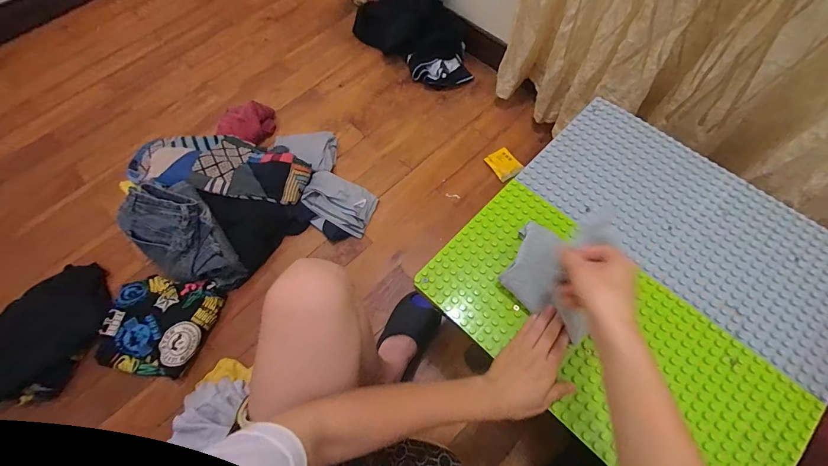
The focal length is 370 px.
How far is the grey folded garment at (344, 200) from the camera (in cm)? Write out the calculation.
Edge pixels: (302, 193), (368, 224)
Physical span: about 19.1 cm
Span in the image = sqrt((368 - 302)^2 + (224 - 193)^2) = 73 px
Depth = focal length * physical span / span in the image = 370 * 19.1 / 73 = 96.8 cm
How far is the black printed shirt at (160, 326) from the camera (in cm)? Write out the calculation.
Edge pixels: (101, 327), (214, 326)
Physical span: about 26.0 cm
Span in the image = sqrt((214 - 101)^2 + (327 - 326)^2) = 113 px
Depth = focal length * physical span / span in the image = 370 * 26.0 / 113 = 85.1 cm
